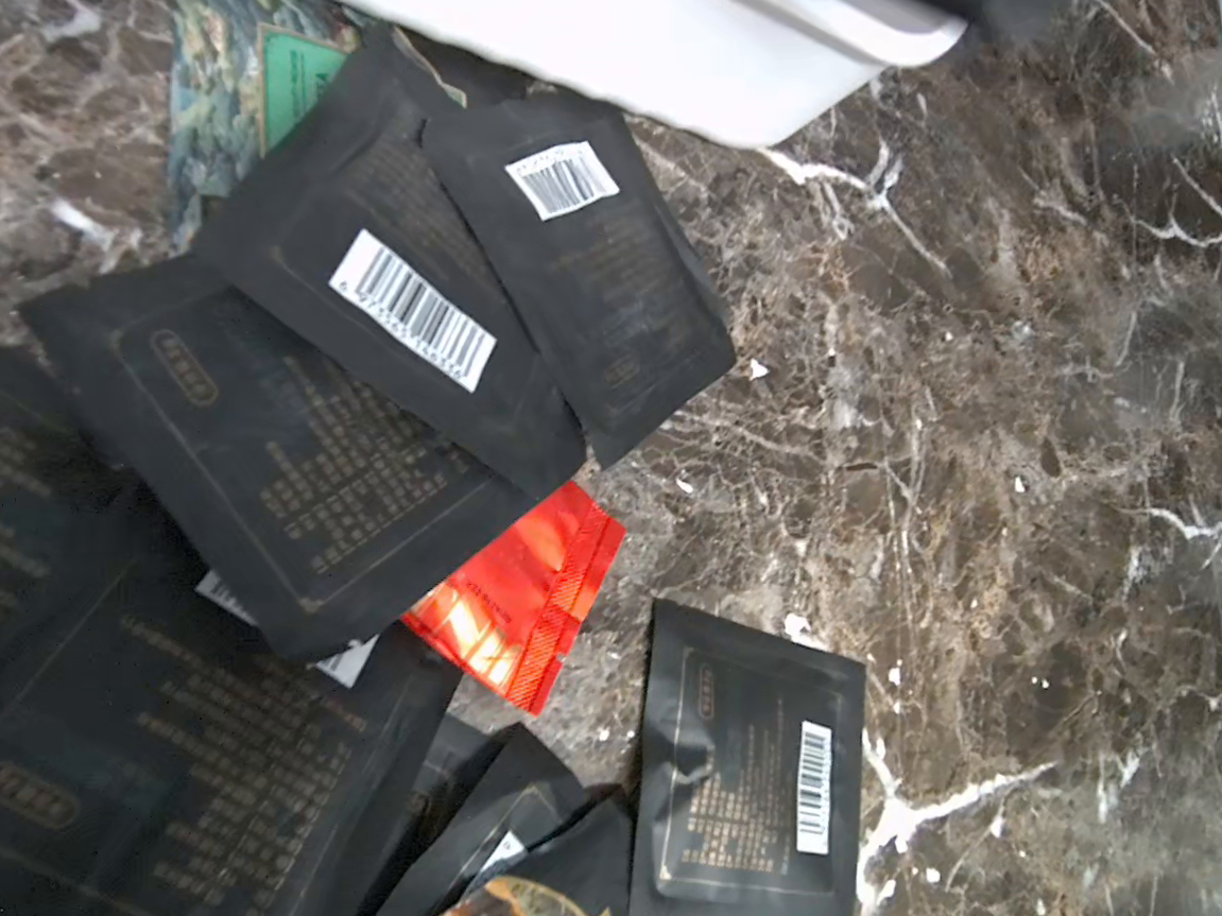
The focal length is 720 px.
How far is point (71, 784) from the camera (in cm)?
11.9
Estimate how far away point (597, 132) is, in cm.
20.5
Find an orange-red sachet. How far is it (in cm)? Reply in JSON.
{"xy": [505, 615], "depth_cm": 17.0}
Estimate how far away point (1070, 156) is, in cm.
36.5
